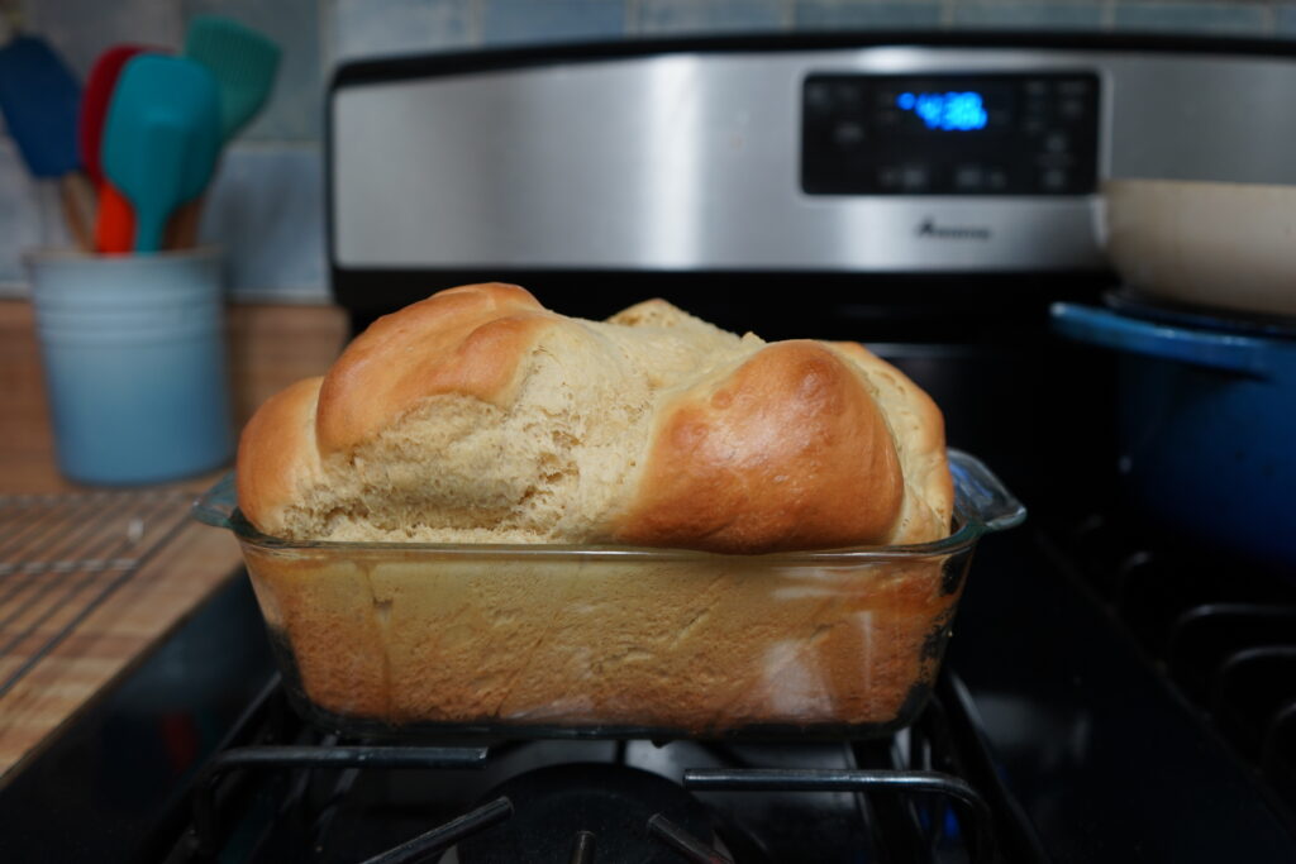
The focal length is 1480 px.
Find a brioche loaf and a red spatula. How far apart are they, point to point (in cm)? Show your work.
Brioche loaf: pixel (596, 476), depth ≈ 53.7 cm
Red spatula: pixel (93, 144), depth ≈ 89.3 cm
Offset in the image plane ≈ 36.9 cm
Depth offset = 89.3 - 53.7 = 35.6 cm
Total distance = √(offset in the image plane² + depth offset²) = √(36.9² + 35.6²) = 51.3 cm
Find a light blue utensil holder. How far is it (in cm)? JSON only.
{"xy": [133, 363], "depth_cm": 91.4}
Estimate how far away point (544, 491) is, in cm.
54.6
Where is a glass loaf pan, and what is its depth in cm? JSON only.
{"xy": [609, 633], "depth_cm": 54.6}
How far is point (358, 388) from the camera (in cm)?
54.2
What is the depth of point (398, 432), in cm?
53.8
